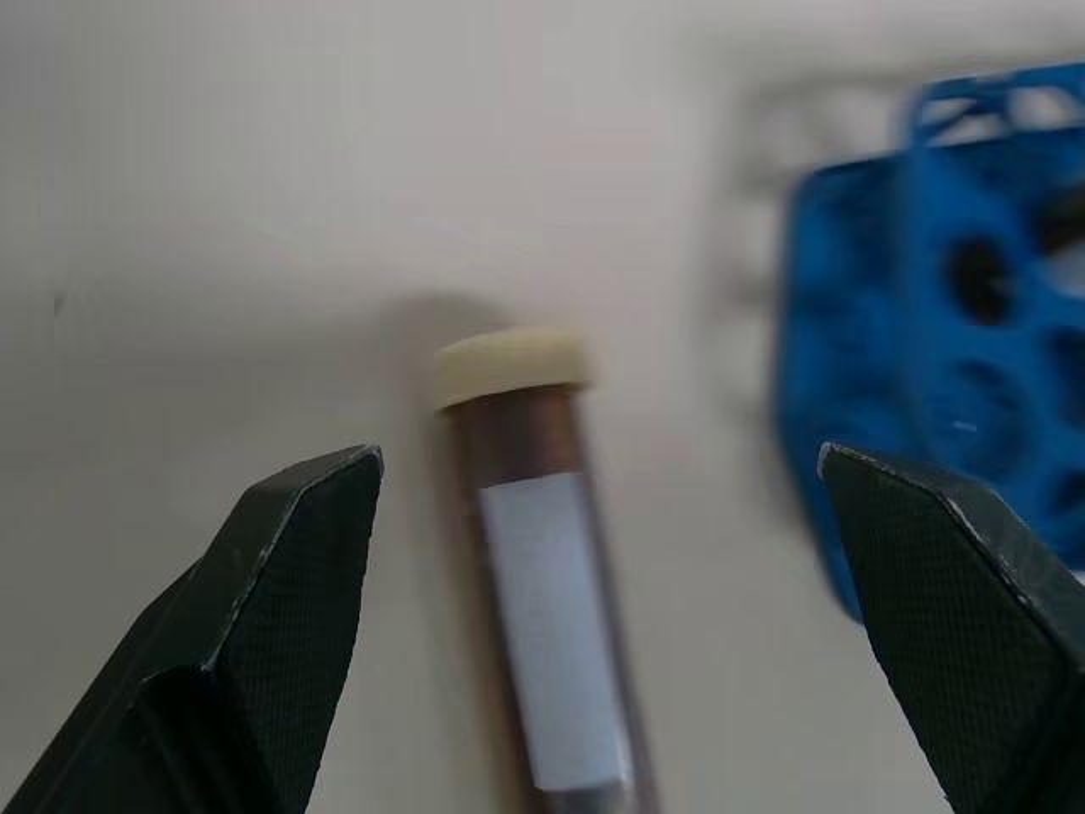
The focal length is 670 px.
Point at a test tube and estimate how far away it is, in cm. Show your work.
Position in the image: (511, 385)
Edges: (481, 587), (607, 568)
Size in the image = √((607 − 481)² + (587 − 568)²) = 127 px
Real size ≈ 2.7 cm
Depth = focal length × real size ÷ size in the image = 670 × 2.7 ÷ 127 = 14.2 cm
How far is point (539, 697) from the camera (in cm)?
13.4
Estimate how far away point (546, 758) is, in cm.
13.3
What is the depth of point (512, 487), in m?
0.14
